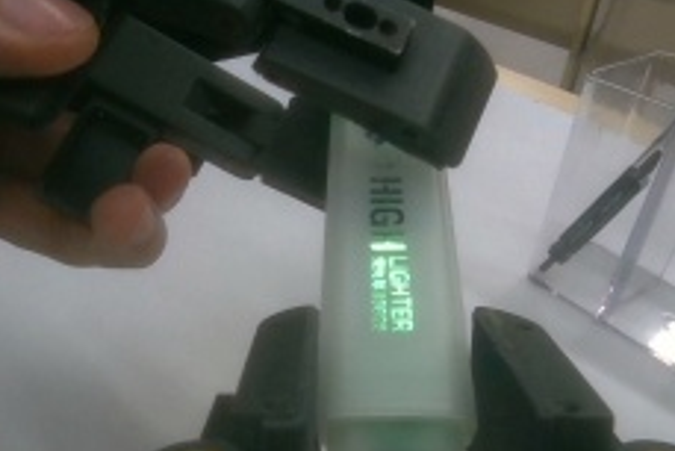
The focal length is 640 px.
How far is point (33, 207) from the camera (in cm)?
16.3
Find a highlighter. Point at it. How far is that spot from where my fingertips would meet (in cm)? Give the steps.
Where the fingertips would meet: pixel (388, 353), depth ≈ 11.2 cm
Highlighter: pixel (393, 349), depth ≈ 8.4 cm
Forward = object depth - fingertip depth = 8.4 - 11.2 = -2.8 cm
Right of the fingertips ≈ -0.2 cm
Down from the fingertips ≈ -0.2 cm
Total distance = √(forward² + right² + down²) = √((-2.8)² + (-0.2)² + (-0.2)²) = 2.8 cm
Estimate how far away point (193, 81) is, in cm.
15.0
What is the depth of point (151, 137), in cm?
15.4
